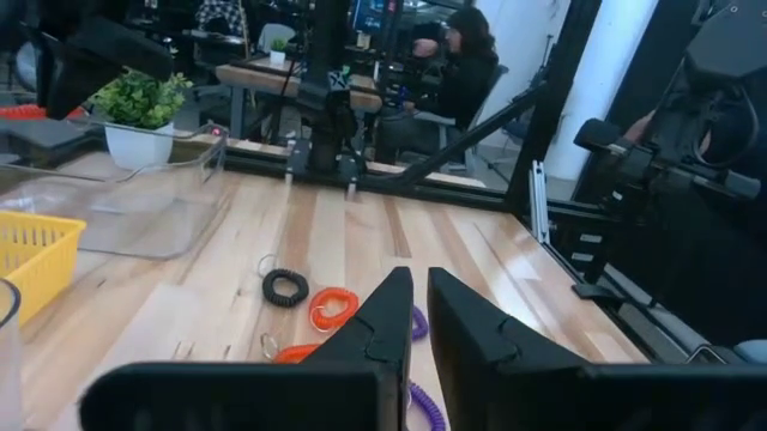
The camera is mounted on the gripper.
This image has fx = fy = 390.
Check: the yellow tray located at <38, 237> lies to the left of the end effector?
Yes.
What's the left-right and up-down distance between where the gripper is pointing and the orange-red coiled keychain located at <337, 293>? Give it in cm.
6.0 centimetres to the left, then 14.9 centimetres down.
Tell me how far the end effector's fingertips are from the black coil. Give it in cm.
28.1 centimetres.
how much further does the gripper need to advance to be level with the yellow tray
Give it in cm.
19.6 centimetres.
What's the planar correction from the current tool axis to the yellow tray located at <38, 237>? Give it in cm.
29.8 centimetres to the left, then 6.7 centimetres down.
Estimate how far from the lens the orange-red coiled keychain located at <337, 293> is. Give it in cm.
39.1 centimetres.
